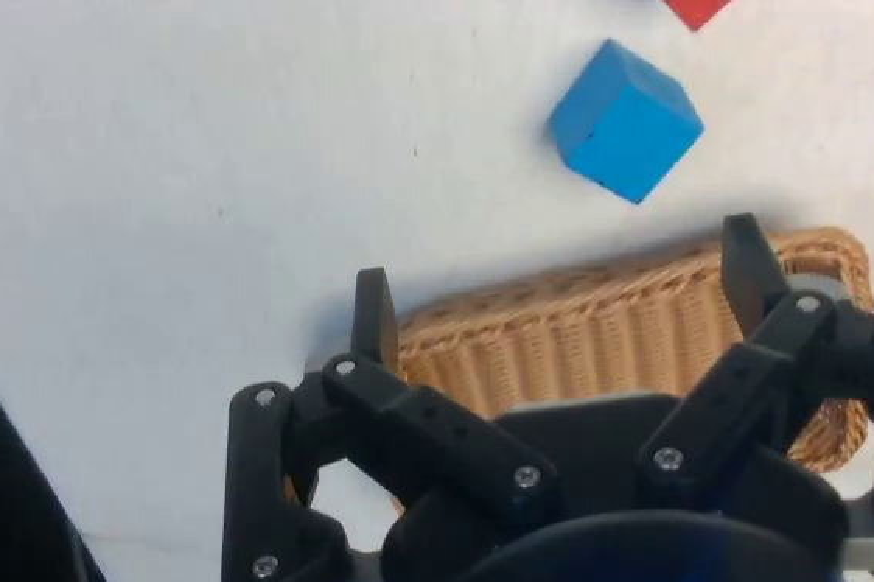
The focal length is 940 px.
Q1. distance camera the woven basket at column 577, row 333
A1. Seen from the camera, the woven basket at column 577, row 333 lies at a depth of 23.2 in.

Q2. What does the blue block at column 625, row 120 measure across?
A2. To grasp the blue block at column 625, row 120, the gripper must open about 2.5 in.

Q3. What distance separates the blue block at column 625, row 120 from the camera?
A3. The blue block at column 625, row 120 is at a depth of 17.7 in.

